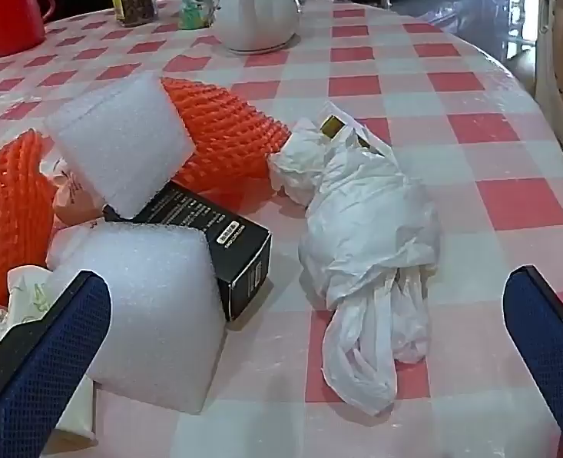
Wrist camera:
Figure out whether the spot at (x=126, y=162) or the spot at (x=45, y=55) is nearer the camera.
The spot at (x=126, y=162) is closest.
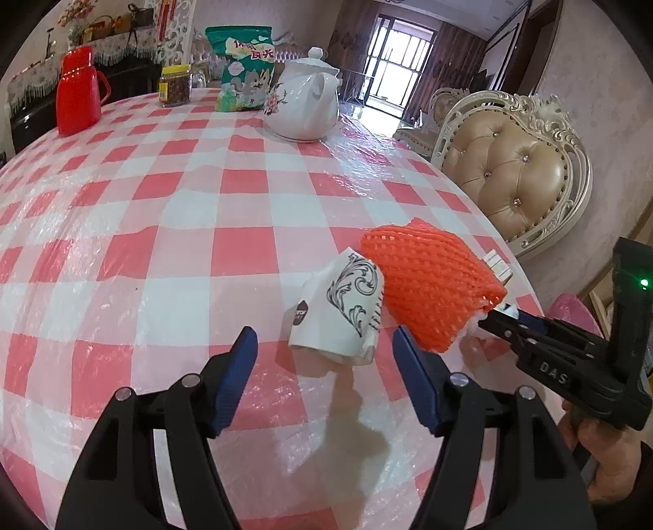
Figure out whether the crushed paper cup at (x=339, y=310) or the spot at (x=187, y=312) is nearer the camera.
The crushed paper cup at (x=339, y=310) is closest.
